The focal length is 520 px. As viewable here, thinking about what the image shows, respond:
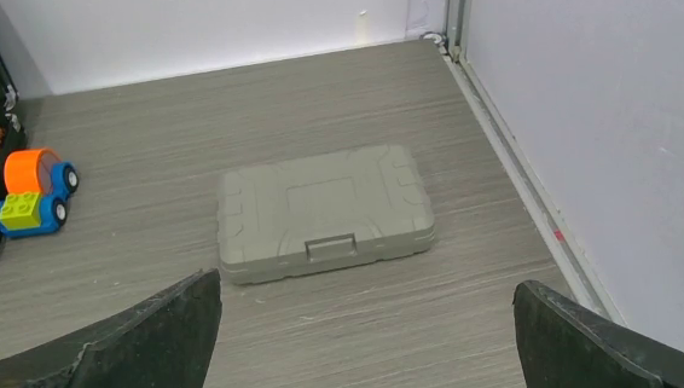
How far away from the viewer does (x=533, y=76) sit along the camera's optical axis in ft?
1.86

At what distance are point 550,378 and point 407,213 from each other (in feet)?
1.24

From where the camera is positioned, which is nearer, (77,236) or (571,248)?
(571,248)

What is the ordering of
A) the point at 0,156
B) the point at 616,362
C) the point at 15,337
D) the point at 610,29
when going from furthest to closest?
1. the point at 0,156
2. the point at 15,337
3. the point at 610,29
4. the point at 616,362

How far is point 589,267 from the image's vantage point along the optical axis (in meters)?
0.48

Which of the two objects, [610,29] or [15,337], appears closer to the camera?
[610,29]

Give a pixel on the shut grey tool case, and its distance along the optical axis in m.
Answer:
[325, 212], 0.491 m

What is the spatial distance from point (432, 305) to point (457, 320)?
2.7cm

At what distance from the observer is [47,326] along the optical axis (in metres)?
0.48

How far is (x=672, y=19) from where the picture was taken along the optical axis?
36.2 cm

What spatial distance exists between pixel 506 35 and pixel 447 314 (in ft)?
1.14

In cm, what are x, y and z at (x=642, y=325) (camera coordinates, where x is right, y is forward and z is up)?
(26.9, 44.3, -11.8)

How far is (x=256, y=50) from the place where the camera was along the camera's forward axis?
0.76 meters

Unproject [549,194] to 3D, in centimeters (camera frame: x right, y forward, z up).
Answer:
(22.8, 56.2, 0.0)

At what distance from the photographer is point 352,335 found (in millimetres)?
454

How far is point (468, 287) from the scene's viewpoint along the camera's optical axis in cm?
47.8

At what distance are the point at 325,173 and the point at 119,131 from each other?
299 millimetres

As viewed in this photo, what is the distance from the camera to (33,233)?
21.83 inches
